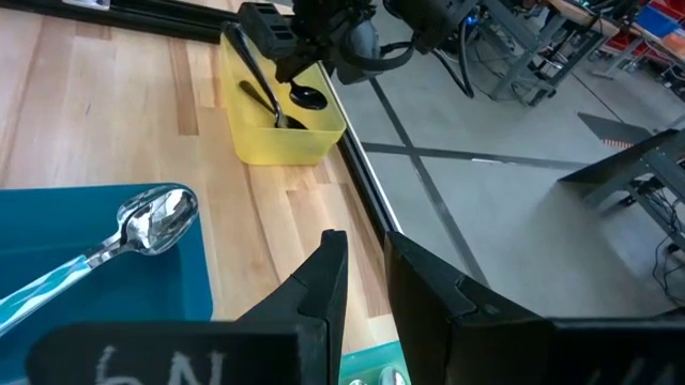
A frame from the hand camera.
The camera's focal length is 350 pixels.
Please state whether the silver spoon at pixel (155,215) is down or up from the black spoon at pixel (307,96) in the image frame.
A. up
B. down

B. down

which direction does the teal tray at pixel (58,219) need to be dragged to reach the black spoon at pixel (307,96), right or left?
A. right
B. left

A. right

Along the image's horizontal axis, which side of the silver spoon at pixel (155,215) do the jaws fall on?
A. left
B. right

B. right

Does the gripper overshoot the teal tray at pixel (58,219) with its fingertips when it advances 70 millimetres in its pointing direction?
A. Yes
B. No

B. No

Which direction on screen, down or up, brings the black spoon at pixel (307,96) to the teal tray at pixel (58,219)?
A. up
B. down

B. down

